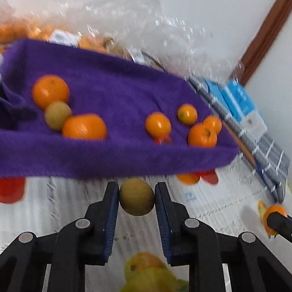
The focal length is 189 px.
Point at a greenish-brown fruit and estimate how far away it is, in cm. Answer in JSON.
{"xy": [136, 196], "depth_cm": 11.2}
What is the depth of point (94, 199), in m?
0.15
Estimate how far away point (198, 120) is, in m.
0.32
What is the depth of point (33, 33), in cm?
28.6
